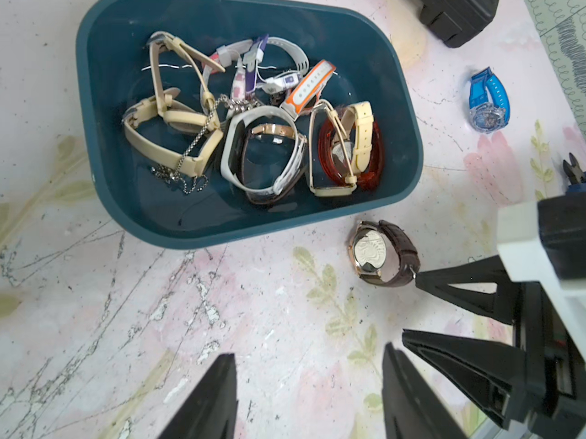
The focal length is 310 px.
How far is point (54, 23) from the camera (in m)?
0.23
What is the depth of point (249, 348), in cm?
24.1
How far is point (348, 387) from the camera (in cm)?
26.6
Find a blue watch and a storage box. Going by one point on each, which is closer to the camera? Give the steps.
Blue watch: pixel (488, 100), depth ≈ 41.2 cm
Storage box: pixel (106, 23), depth ≈ 19.1 cm
Depths: 19.1 < 41.2
Answer: storage box
